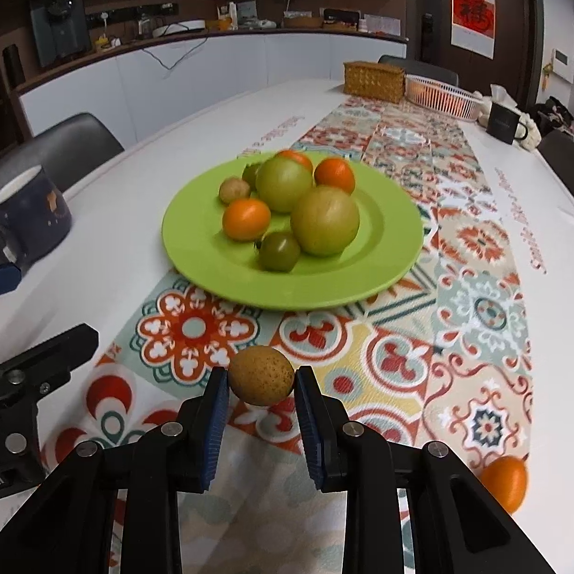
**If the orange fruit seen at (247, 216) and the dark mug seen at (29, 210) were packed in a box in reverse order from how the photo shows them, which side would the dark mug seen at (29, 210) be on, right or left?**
right

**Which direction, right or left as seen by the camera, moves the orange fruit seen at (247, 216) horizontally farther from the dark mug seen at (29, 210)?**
right

